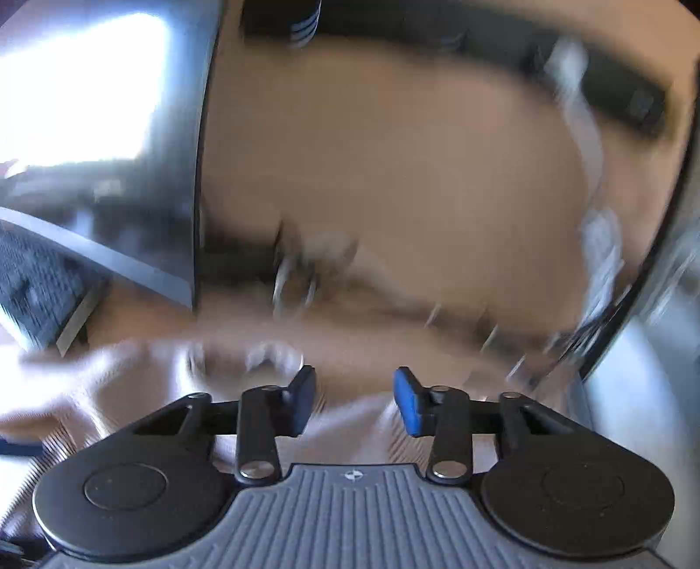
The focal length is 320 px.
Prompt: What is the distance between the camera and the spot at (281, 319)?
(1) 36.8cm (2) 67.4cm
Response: 1

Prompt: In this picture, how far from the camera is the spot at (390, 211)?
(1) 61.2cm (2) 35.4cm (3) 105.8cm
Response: 2

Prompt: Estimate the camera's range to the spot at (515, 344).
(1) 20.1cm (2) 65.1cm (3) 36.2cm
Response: 3

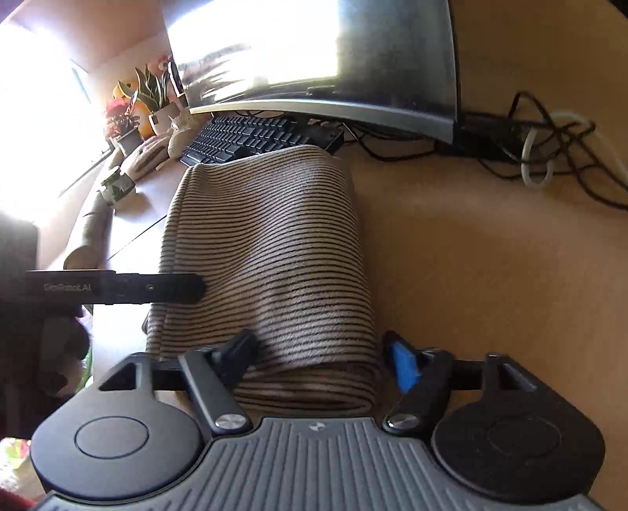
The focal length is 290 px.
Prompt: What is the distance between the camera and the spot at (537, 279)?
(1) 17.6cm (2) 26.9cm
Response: 1

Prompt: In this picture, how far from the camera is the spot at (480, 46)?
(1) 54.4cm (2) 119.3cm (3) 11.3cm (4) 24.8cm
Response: 4

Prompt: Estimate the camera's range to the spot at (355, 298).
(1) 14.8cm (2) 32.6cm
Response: 1

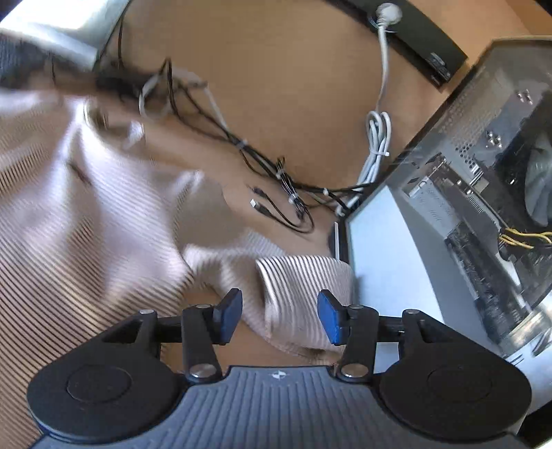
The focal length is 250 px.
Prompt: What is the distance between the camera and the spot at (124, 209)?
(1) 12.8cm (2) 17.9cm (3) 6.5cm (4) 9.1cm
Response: 2

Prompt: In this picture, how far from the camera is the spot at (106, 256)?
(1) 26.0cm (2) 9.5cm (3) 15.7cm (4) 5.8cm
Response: 3

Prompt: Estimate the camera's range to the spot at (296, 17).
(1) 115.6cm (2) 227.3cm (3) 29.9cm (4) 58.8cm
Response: 3

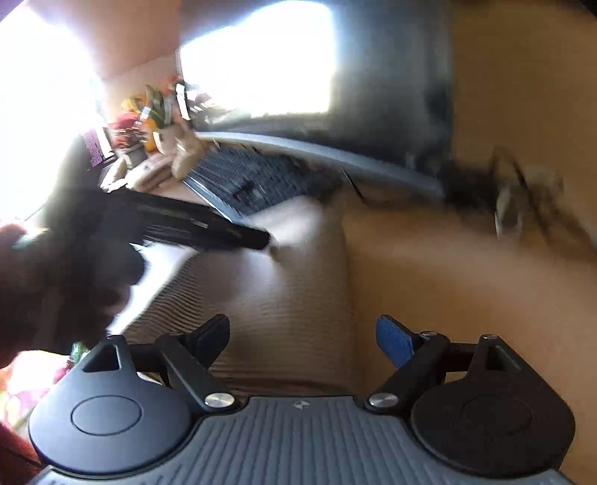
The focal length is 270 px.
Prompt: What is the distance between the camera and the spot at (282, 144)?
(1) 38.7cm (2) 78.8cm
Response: 1

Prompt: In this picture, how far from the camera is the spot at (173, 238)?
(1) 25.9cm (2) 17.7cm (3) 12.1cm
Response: 2

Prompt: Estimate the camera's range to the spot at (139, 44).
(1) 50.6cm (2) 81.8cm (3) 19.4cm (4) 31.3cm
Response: 2

